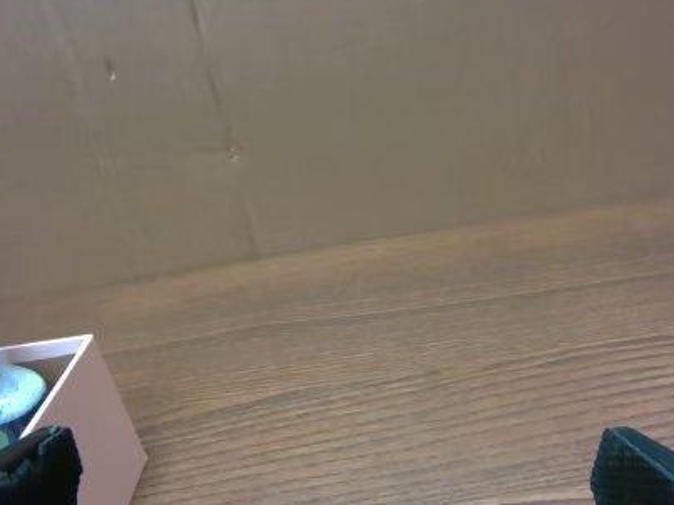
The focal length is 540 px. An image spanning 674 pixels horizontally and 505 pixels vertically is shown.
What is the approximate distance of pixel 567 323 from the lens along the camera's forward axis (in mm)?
427

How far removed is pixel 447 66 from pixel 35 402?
46.8 cm

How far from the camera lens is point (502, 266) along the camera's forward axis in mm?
525

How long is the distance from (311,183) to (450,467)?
362 mm

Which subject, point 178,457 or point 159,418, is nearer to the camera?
point 178,457

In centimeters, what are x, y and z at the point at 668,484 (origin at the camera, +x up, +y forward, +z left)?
(-3.2, 7.5, -4.6)

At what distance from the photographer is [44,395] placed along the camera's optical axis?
301mm

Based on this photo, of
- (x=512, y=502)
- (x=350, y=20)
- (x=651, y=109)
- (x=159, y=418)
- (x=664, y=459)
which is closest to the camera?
(x=664, y=459)

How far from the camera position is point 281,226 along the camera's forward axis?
623 mm

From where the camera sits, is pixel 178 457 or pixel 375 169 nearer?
pixel 178 457

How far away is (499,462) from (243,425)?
173 millimetres

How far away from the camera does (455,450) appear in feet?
1.078

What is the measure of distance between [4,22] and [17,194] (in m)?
0.180

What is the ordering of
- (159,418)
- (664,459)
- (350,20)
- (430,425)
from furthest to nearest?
(350,20), (159,418), (430,425), (664,459)

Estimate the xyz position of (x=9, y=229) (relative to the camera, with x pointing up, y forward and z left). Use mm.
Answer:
(26, 618, 379)

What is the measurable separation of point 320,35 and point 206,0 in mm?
114

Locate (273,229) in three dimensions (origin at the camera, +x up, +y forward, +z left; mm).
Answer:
(26, 625, 73)

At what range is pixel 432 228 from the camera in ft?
2.061

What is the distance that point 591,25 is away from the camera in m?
0.541

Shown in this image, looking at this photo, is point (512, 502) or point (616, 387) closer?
point (512, 502)

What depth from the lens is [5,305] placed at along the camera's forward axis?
641 mm

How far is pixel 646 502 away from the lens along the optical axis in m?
0.079

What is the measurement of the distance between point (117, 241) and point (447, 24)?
43.0 centimetres
